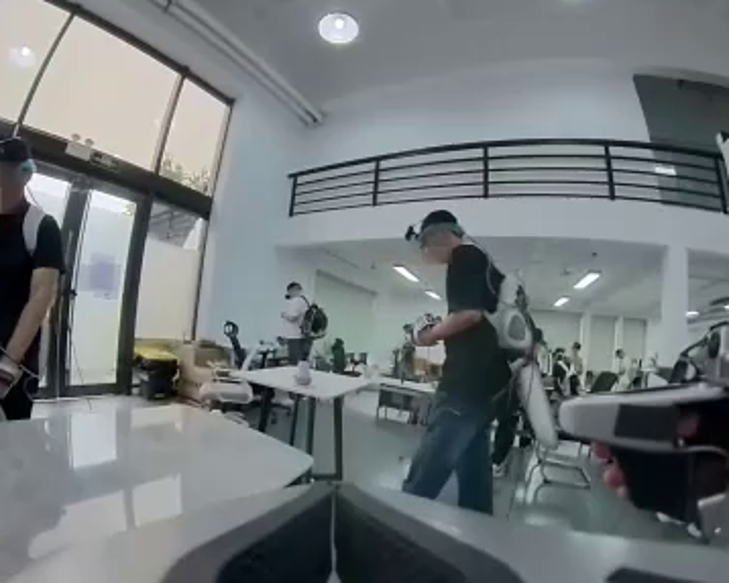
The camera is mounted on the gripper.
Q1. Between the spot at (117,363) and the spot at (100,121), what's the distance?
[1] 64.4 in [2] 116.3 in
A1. [2] 116.3 in

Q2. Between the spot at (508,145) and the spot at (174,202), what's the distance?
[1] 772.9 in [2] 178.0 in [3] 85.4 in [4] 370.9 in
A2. [2] 178.0 in

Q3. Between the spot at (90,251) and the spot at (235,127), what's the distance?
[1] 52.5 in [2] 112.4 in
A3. [2] 112.4 in

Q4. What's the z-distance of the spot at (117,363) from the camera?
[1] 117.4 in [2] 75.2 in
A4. [1] 117.4 in

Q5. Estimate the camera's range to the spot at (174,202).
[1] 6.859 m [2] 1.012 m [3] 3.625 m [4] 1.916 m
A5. [3] 3.625 m

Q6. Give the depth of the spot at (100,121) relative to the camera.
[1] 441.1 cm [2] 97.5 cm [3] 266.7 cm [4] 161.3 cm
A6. [3] 266.7 cm

